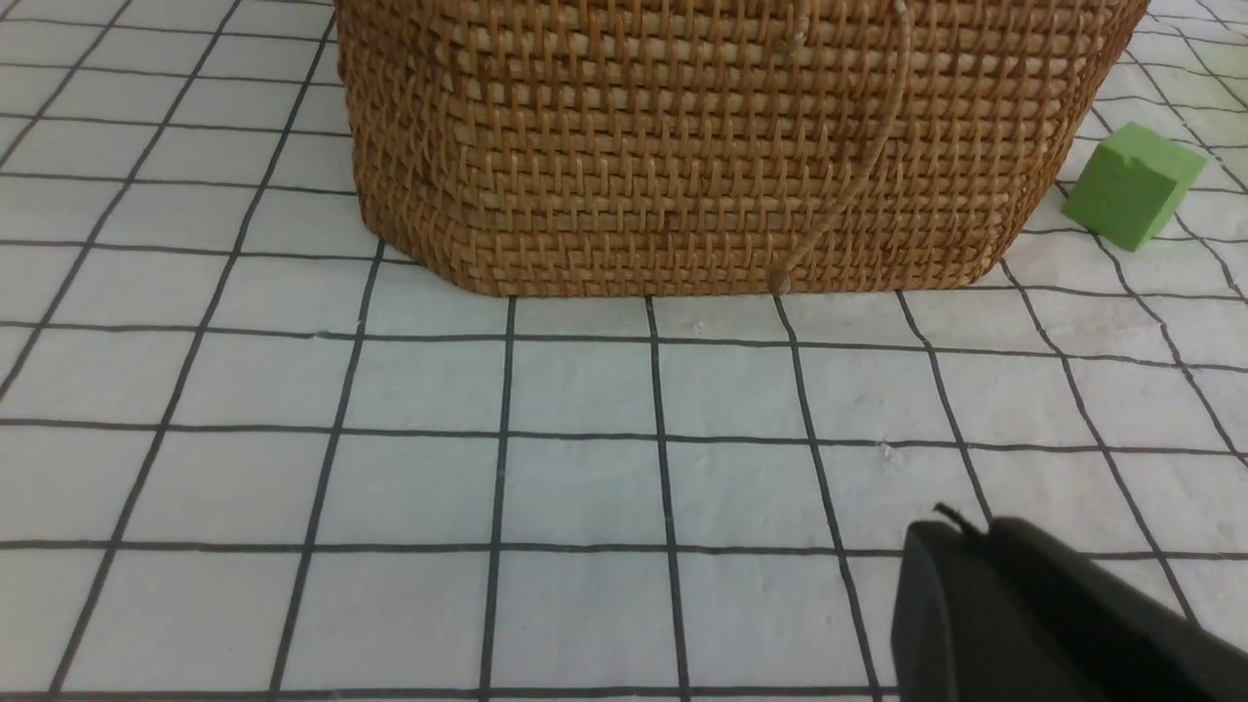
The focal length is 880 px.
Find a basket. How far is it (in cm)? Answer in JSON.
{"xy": [721, 146], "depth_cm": 26.7}
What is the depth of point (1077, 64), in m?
0.268
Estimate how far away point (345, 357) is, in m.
0.274
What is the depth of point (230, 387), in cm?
26.1
